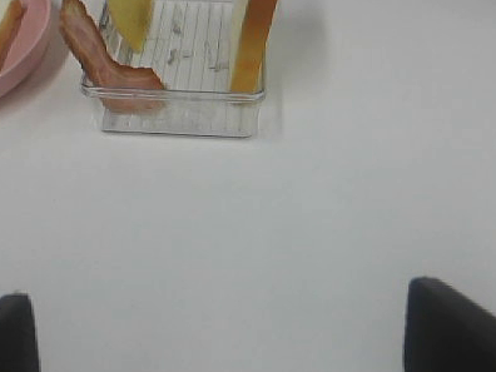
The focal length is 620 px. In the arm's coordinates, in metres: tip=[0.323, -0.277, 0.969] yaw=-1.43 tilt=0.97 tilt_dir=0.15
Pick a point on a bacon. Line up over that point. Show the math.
Bacon: pixel (79, 31)
Where the gripper would land: below the picture
Error right in the picture ≈ -0.086 m
Error up in the picture ≈ 0.284 m
Picture right, in the arm's axes = (cos(yaw), sin(yaw)) = (cos(-1.43), sin(-1.43)) = (0.140, -0.990)
Picture up, in the arm's axes = (-sin(yaw), cos(yaw)) = (0.990, 0.140)
Move = error right × picture right + error up × picture up = -0.086 × (0.140, -0.990) + 0.284 × (0.990, 0.140) = (0.269, 0.125) m
New position = tip + move = (0.323, -0.277) + (0.269, 0.125) = (0.592, -0.152) m
Distance to move = √(0.269² + 0.125²) = 0.297 m
Lined up to begin with (within 0.02 m)? 0.297 ≥ 0.02, so no
